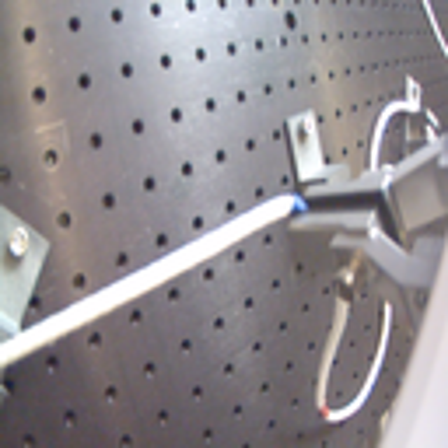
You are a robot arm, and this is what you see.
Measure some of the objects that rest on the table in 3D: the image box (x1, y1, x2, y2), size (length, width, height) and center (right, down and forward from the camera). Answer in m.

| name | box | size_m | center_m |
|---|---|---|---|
| metal bracket | [287, 108, 350, 186] | [0.041, 0.032, 0.029] | [0.068, -0.041, 0.260] |

